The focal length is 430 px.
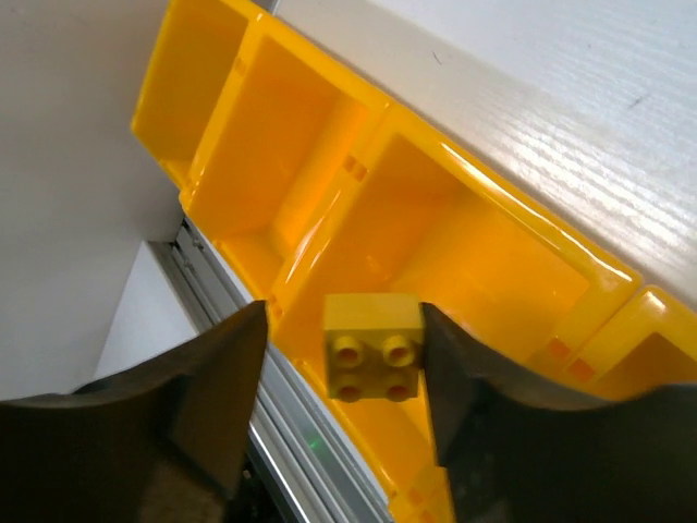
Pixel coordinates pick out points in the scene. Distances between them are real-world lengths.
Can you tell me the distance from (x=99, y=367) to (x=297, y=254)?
507 mm

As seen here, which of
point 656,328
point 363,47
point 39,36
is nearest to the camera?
point 656,328

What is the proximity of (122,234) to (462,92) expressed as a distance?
404 millimetres

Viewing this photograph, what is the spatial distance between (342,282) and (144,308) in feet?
1.152

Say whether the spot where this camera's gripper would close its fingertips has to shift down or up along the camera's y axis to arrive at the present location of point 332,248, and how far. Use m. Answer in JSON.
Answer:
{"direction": "up", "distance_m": 0.024}

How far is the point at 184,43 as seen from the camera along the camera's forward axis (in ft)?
1.101

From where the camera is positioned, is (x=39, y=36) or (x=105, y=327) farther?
(x=105, y=327)

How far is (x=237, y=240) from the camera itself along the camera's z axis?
0.335m

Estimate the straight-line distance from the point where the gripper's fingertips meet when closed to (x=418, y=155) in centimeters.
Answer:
8.9

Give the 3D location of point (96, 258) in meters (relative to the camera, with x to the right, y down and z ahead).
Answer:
(-0.295, 0.000, 0.478)

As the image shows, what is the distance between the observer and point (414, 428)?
0.257 m

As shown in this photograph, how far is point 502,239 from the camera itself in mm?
233

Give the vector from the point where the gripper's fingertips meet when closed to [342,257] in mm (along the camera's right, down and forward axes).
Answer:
(-2, -19, 74)

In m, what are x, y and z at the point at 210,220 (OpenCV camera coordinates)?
(-0.107, -0.028, 0.311)

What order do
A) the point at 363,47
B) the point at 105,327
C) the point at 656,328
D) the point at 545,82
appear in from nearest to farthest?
the point at 656,328
the point at 545,82
the point at 363,47
the point at 105,327

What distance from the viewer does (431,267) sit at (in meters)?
0.260

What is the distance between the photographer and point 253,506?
13.53 inches

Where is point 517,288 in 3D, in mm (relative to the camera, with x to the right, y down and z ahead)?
(85, 16, 227)

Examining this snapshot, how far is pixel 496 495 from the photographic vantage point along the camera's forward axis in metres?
0.069

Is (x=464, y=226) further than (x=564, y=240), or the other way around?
(x=464, y=226)

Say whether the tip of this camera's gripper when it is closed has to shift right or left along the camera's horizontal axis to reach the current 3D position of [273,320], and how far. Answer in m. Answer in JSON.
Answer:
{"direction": "left", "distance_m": 0.040}

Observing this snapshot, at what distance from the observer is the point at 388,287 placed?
0.275m

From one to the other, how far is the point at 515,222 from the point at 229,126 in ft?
0.639

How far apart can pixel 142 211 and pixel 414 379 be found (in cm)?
43.2

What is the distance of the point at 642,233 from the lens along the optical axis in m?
0.193

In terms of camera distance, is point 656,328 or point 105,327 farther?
point 105,327

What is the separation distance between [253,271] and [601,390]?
0.774 ft
